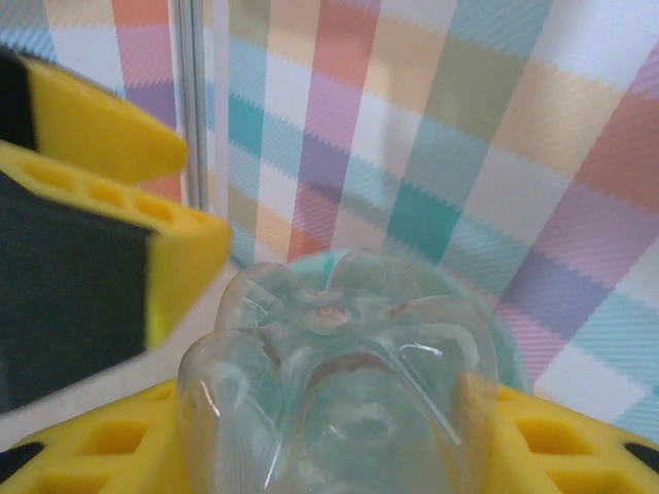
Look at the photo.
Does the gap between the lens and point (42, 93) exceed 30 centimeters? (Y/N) N
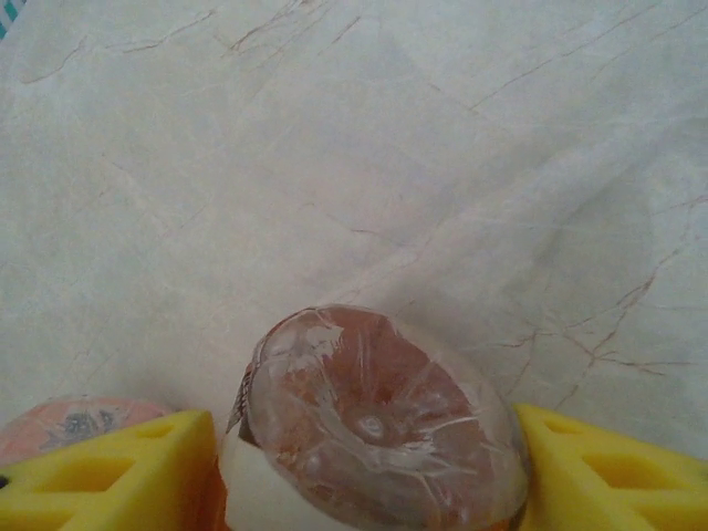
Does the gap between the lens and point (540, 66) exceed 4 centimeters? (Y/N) Y
